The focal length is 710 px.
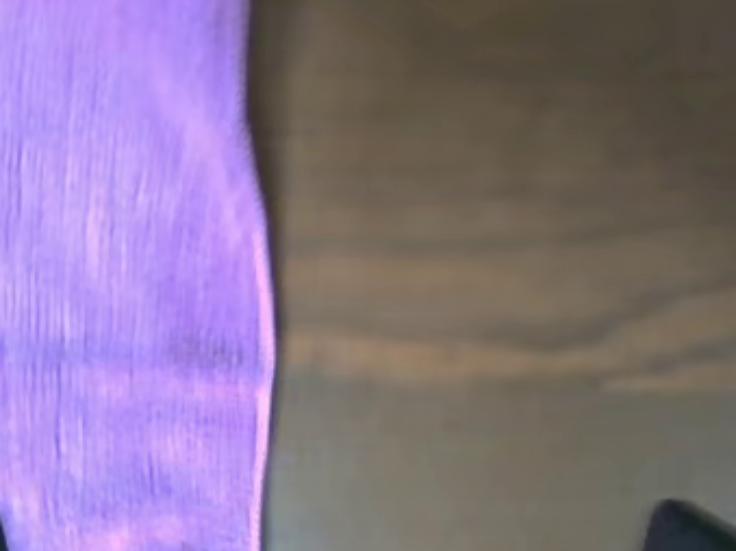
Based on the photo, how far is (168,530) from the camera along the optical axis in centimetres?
23.0

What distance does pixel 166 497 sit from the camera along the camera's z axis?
23.0cm

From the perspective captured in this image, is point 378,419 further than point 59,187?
Yes

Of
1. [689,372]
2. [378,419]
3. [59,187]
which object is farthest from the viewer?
[689,372]

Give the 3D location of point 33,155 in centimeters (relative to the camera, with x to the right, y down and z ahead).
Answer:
(-10.8, -3.9, 22.0)

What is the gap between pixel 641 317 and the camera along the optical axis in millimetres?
259

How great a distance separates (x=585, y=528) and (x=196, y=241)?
0.17 m

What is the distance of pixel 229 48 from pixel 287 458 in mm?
138

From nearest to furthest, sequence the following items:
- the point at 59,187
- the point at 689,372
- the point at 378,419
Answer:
the point at 59,187 < the point at 378,419 < the point at 689,372

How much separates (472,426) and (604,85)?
0.13 metres

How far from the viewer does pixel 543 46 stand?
251 millimetres

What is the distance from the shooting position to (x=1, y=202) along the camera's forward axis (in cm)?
21.9

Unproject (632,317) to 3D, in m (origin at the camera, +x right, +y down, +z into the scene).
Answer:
(0.094, 0.015, 0.259)

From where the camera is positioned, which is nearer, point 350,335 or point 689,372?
point 350,335

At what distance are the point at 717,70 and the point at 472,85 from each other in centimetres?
9.1

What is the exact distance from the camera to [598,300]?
0.26 m

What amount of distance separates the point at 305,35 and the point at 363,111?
3.2cm

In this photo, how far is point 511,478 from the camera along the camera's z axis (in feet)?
0.83

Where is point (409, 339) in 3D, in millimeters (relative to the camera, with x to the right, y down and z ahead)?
(14, 22, 244)

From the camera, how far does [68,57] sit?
0.22 meters

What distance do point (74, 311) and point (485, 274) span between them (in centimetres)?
13.9

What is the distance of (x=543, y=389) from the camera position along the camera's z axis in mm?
253
